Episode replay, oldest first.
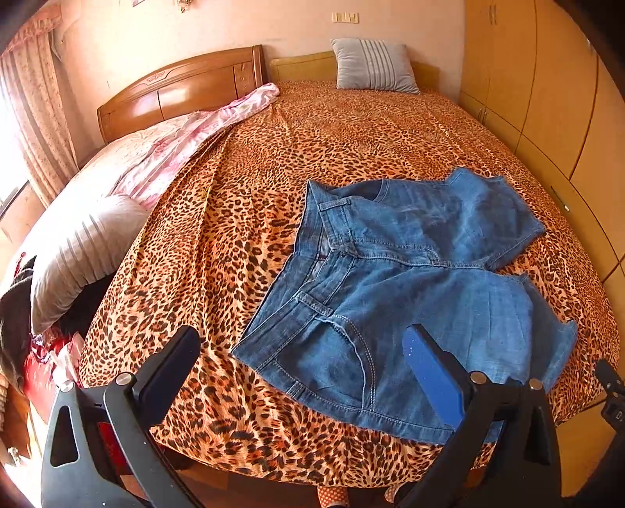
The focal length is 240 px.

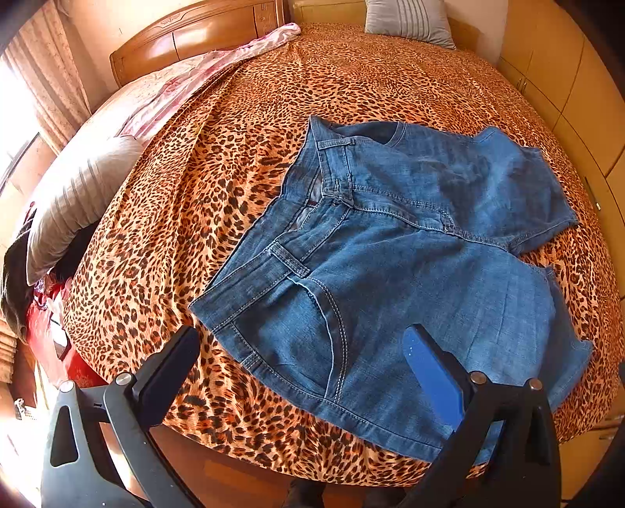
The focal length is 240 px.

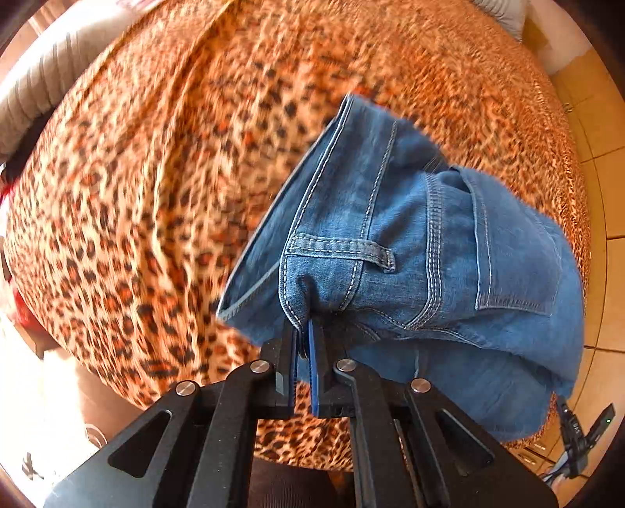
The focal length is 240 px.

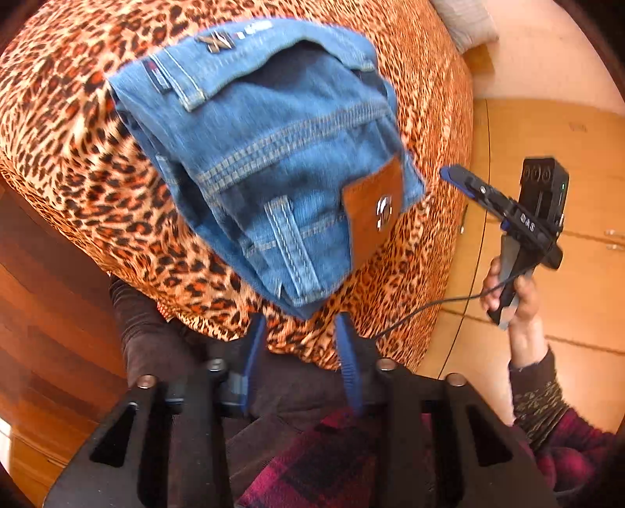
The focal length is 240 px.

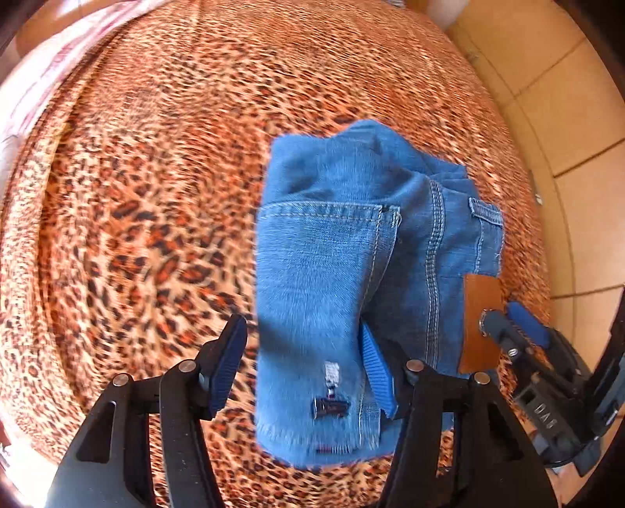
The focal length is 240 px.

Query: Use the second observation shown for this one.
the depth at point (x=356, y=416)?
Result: About 18 cm.
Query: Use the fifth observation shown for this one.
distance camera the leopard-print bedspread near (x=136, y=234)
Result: About 21 cm.
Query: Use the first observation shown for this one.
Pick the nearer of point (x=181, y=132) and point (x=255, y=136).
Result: Point (x=255, y=136).
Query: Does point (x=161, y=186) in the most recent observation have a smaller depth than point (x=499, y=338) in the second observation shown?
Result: No.
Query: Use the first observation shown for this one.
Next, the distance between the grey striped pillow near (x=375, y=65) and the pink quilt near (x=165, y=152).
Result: About 127 cm.
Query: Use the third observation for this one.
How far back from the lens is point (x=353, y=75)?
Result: About 20 cm.
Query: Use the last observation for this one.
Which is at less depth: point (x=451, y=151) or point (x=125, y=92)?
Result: Point (x=125, y=92).
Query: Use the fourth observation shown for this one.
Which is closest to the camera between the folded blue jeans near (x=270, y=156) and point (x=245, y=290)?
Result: The folded blue jeans near (x=270, y=156).
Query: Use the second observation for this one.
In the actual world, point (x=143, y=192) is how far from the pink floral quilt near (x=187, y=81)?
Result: About 103 cm.
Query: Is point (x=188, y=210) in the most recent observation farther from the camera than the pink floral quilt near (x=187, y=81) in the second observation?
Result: No.
